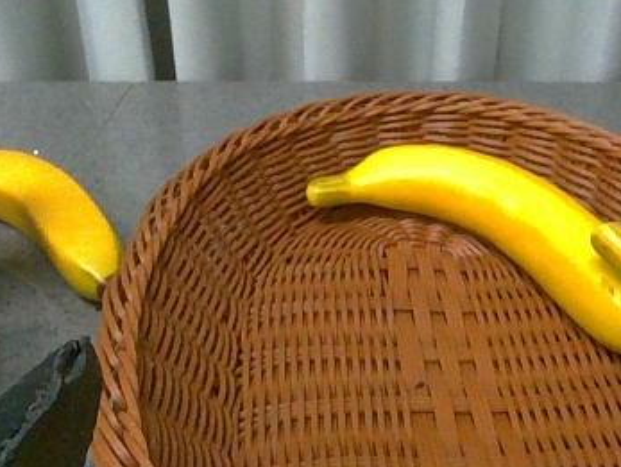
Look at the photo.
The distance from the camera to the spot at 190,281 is thirty-one centimetres.
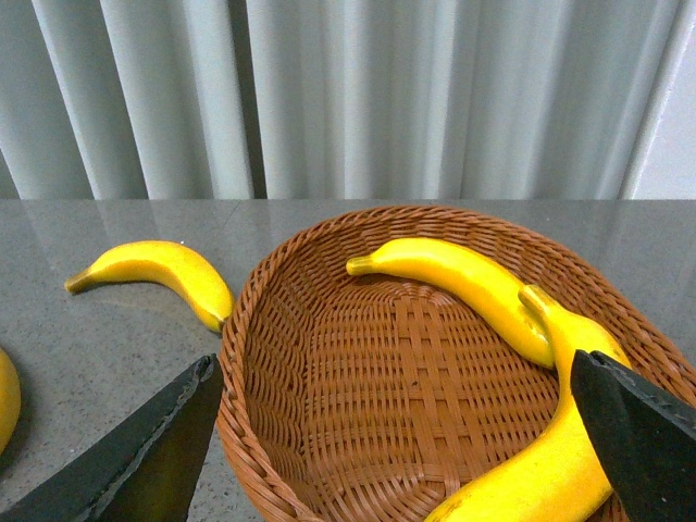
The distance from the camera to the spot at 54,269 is forty-six centimetres.
